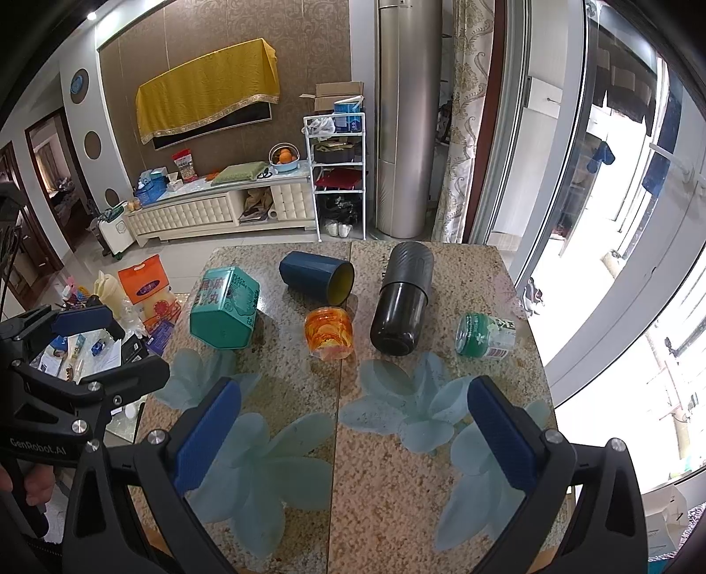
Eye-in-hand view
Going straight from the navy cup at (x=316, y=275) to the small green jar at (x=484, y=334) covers 0.261 m.
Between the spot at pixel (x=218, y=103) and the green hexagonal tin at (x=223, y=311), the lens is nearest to the green hexagonal tin at (x=223, y=311).
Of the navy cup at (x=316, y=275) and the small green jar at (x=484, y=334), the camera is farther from the navy cup.
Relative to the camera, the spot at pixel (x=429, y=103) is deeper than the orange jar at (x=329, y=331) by 0.770 m.
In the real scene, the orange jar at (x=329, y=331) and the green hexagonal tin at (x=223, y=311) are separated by 0.145 m, point to point.
